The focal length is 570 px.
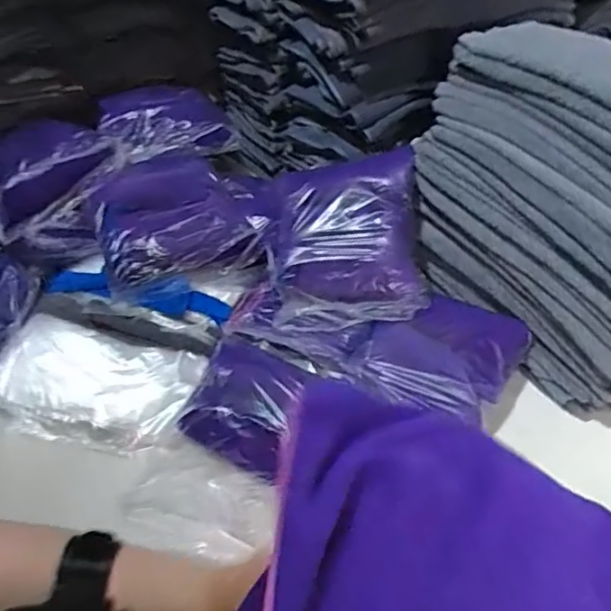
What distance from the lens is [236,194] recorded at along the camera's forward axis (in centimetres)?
78.3

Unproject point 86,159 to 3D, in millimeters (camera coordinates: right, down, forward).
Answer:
(-272, -181, 710)

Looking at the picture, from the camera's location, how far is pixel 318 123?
0.798m

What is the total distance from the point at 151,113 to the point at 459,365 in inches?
20.87

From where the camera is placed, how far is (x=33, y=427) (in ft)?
2.154

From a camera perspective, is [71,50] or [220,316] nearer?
[220,316]

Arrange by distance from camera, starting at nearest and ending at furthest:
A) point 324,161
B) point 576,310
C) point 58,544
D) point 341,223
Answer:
point 58,544 → point 576,310 → point 341,223 → point 324,161

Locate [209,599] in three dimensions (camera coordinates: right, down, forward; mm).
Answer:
(-64, 198, 383)

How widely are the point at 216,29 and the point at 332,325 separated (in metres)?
0.546

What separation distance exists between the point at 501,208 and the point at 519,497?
403mm

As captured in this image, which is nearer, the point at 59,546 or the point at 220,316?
the point at 59,546

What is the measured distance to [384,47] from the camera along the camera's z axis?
26.27 inches

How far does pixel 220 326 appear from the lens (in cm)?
70.1

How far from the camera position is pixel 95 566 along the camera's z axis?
390 millimetres

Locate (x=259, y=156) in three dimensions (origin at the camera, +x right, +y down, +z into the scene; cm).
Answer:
(-7.4, -24.4, 93.1)

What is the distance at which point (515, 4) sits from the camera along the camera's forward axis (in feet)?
2.377

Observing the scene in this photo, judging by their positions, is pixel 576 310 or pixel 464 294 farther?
pixel 464 294

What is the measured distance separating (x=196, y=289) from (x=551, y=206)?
1.370 feet

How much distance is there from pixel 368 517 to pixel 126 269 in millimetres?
462

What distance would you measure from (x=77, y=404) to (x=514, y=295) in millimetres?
525

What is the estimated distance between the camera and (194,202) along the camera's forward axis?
69.7 cm

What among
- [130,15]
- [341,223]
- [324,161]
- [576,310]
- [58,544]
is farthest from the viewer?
[130,15]

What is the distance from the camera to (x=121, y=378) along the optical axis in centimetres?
65.8
